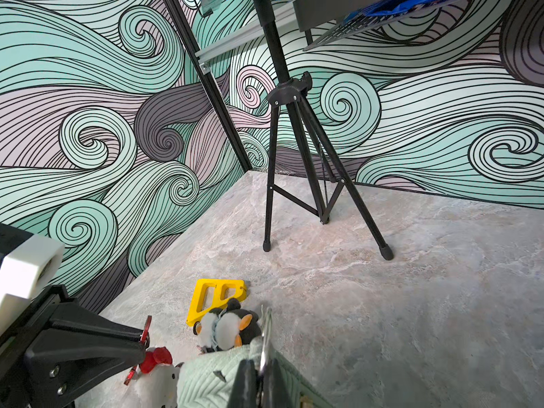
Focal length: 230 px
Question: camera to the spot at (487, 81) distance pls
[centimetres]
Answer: 38.7 centimetres

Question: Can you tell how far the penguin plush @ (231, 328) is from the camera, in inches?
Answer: 13.4 inches

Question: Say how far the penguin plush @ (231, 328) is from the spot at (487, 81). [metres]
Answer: 0.541 metres

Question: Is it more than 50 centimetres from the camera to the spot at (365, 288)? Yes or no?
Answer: no

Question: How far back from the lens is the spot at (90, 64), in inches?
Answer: 20.6 inches

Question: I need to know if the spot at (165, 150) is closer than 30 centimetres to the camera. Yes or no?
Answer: no

